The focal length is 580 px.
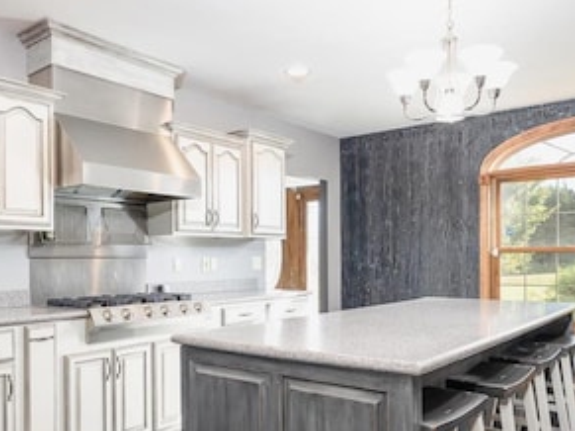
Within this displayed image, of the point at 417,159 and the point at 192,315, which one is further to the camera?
the point at 417,159

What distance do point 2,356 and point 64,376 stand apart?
14.9 inches

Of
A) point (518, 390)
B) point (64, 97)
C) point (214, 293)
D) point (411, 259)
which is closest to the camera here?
point (518, 390)

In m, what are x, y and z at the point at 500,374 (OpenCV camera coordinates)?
(0.82, 0.62, 2.20)

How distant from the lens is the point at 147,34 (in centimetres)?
363

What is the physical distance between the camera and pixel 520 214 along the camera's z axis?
18.0 feet

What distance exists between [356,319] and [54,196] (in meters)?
2.11

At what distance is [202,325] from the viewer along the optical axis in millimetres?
3947

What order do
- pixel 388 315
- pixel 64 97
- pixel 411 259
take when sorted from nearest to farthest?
pixel 388 315 → pixel 64 97 → pixel 411 259

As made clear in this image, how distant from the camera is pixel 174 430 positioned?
3707 millimetres

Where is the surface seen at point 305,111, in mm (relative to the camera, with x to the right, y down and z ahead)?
(163, -953, 5511)

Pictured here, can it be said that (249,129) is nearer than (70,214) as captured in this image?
No

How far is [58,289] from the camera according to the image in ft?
12.1

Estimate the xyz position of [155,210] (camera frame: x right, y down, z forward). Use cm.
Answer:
(-98, -2, 423)

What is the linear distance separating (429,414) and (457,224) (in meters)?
4.31

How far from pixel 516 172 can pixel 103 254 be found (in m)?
3.78

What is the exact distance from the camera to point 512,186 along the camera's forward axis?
5.55m

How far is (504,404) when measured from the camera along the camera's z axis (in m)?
2.02

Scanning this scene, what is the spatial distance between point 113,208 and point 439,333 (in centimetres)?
270

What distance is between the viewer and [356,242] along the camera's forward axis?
6.42 meters

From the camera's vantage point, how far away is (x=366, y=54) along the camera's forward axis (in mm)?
4010

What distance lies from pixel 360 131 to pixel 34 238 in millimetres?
3764

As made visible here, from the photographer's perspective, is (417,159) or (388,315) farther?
(417,159)
